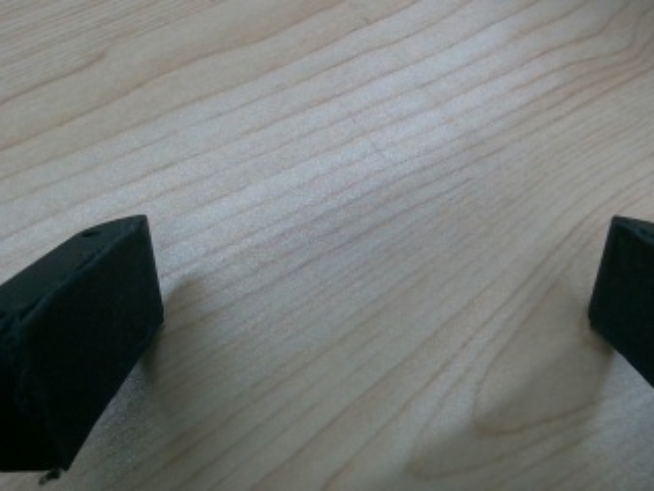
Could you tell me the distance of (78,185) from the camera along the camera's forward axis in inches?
4.29

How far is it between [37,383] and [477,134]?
4.14 inches

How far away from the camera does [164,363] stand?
9.3 cm

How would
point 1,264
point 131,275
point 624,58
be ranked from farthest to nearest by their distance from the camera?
point 624,58, point 1,264, point 131,275

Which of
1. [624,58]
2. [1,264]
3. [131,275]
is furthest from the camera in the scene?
[624,58]

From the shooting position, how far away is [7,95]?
11.9 centimetres

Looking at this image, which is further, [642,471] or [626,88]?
[626,88]

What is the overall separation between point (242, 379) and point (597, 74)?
123mm

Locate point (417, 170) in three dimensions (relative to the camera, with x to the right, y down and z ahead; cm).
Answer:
(2.3, -1.9, 11.0)

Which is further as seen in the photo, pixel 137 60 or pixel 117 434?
pixel 137 60

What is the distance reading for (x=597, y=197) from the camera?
0.106m

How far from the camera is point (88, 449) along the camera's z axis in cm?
8.7

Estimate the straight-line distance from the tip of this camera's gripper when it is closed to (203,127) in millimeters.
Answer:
56

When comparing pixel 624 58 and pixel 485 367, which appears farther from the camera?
pixel 624 58

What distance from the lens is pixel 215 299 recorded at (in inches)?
3.85

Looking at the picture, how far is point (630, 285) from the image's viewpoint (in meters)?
0.073

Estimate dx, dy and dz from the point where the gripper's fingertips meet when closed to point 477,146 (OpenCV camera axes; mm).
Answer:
(24, -27, 1)

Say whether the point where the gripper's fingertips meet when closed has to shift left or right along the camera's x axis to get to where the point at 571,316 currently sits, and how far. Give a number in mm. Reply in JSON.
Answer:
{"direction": "right", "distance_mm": 40}

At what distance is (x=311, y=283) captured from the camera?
3.90 inches

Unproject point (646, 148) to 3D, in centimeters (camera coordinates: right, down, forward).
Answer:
(8.3, -2.5, 11.1)

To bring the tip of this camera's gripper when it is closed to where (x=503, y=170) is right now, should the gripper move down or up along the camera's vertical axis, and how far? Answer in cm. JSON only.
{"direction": "up", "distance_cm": 2.1}

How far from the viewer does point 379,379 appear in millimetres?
91

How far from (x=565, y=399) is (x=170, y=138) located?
10.9 centimetres

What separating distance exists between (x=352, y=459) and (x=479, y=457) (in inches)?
0.98

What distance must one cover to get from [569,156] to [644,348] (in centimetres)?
5.7

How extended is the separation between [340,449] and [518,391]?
38 millimetres

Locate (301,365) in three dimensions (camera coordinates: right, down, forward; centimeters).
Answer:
(-0.5, 2.5, 9.2)
